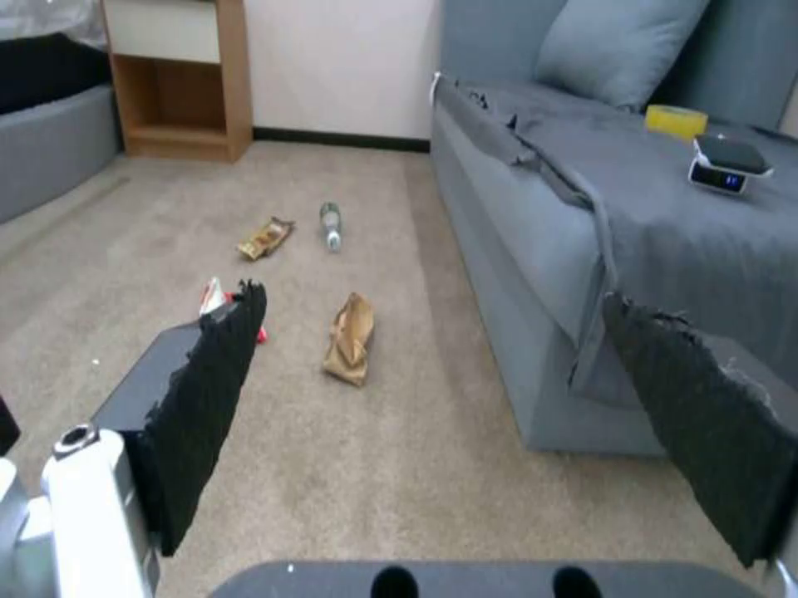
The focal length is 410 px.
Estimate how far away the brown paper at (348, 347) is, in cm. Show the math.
Real size: about 16.1 cm
Edge pixels: (341, 380), (360, 295)
Size in the image = sqrt((360 - 341)^2 + (380 - 295)^2) = 87 px
Depth = focal length * real size / size in the image = 410 * 16.1 / 87 = 75.9 cm
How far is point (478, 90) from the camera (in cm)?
112.1
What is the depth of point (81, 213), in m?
1.136
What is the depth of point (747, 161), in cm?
56.9
